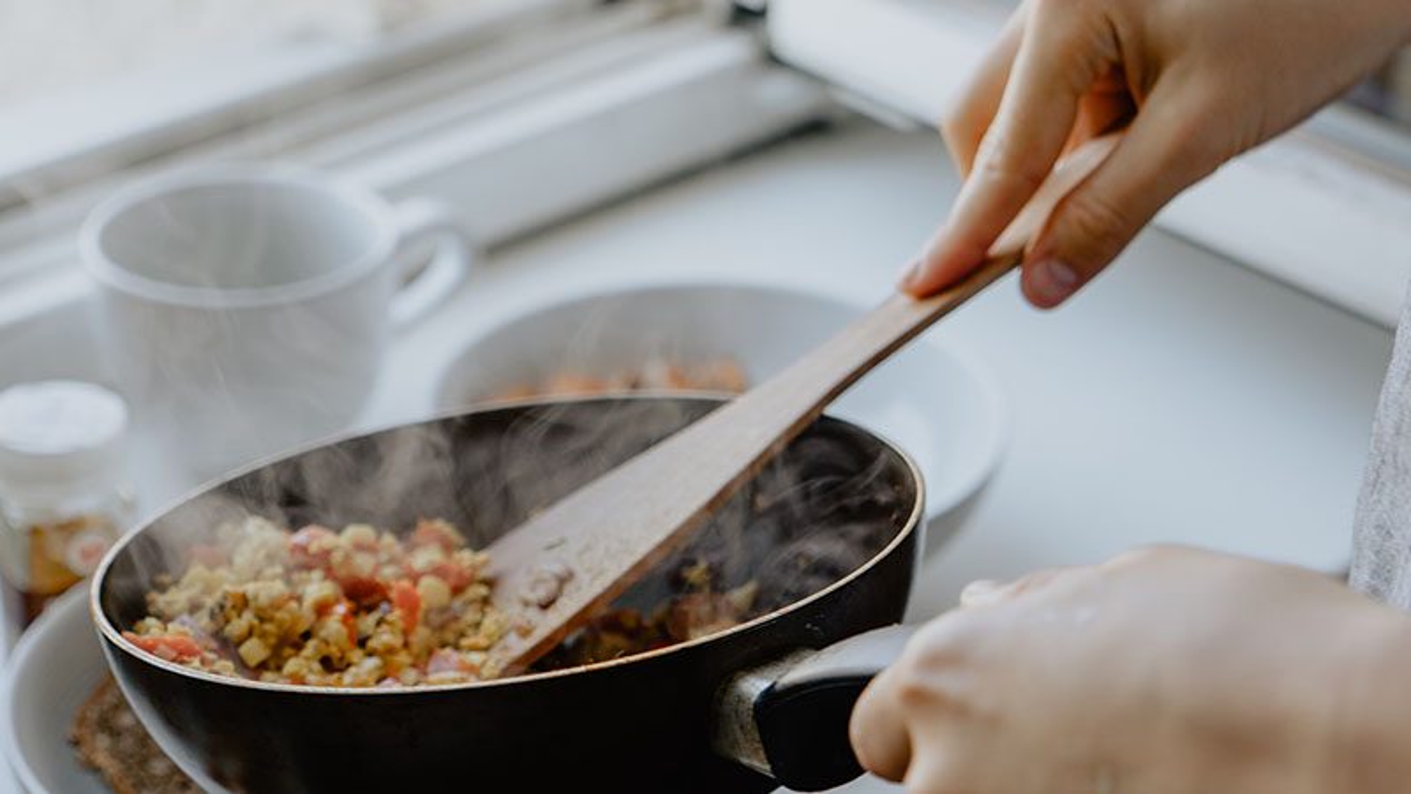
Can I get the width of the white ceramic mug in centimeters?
Approximately 12.4cm.
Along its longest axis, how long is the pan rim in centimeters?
Approximately 22.3cm.
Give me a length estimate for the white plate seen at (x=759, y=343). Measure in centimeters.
Approximately 18.4cm.
